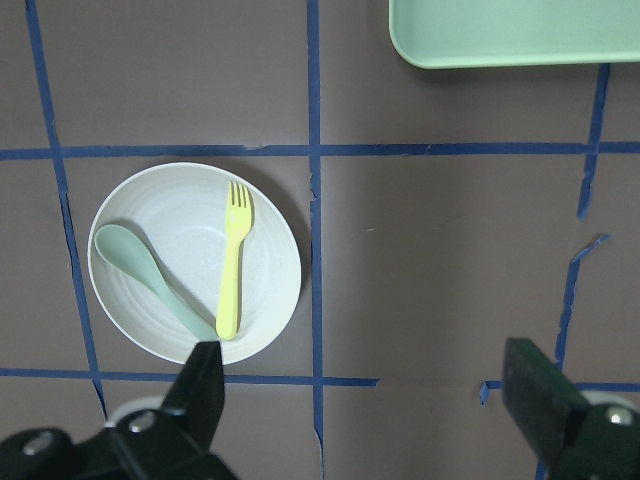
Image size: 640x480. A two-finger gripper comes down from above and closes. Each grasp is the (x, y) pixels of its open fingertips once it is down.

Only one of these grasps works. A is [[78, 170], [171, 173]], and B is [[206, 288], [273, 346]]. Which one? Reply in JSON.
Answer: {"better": "B", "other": "finger_hits_object"}

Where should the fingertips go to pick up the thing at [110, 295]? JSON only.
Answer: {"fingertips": [[210, 270], [252, 274]]}

